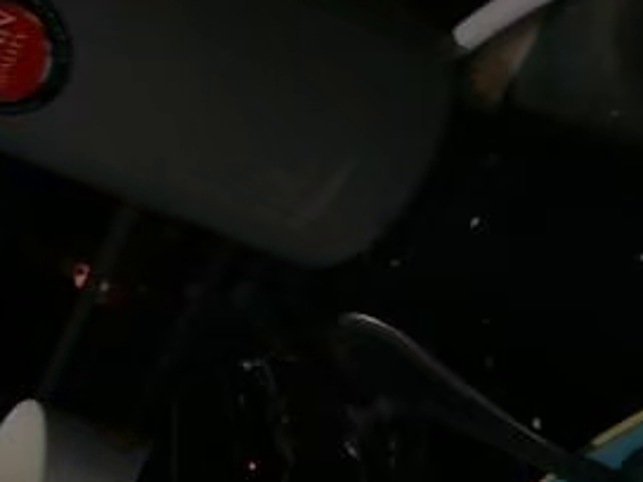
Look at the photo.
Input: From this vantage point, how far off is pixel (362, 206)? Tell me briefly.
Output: 35.6 centimeters.
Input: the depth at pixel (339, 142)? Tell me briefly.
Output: Looks like 34.1 centimeters.
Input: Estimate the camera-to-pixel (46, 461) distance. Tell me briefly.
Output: I'd estimate 34.6 centimeters.
